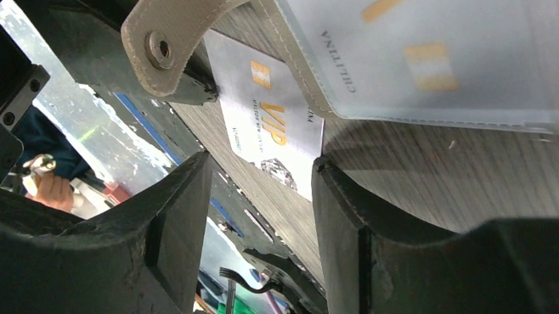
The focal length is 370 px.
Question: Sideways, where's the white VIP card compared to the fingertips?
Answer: 0.5 centimeters to the right

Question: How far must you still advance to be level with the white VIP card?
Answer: 1.3 centimeters

